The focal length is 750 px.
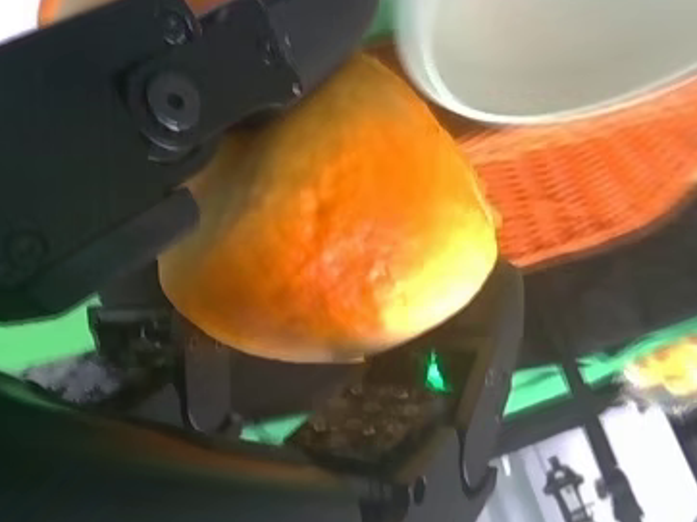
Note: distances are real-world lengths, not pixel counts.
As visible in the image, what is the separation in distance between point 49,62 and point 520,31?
0.266 meters

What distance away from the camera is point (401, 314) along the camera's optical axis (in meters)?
0.112

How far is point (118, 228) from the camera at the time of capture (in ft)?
0.252

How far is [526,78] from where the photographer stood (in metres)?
0.304

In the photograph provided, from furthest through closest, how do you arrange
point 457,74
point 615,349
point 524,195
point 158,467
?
point 615,349, point 524,195, point 457,74, point 158,467

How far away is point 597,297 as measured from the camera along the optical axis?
38.65 inches

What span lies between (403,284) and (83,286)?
1.93 inches

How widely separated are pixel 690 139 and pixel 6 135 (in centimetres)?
44.7

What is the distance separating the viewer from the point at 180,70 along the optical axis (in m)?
0.080

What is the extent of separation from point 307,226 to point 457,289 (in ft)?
0.088

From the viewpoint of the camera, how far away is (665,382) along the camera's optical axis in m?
1.077

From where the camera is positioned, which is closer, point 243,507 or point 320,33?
point 243,507

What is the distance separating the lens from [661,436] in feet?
6.245

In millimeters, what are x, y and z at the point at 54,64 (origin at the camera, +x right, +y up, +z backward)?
(-28, 19, -73)

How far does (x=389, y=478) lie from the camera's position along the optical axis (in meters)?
0.095

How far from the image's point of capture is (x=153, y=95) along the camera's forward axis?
0.077 metres

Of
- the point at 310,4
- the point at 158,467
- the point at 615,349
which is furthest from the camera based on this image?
the point at 615,349

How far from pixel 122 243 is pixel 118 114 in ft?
0.042

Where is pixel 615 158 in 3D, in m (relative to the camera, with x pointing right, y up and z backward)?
(0.178, 0.068, -0.499)

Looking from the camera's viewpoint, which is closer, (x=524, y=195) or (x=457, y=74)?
(x=457, y=74)

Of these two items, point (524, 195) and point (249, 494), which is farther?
point (524, 195)

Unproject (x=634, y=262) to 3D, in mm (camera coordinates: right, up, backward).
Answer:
(384, -3, -994)
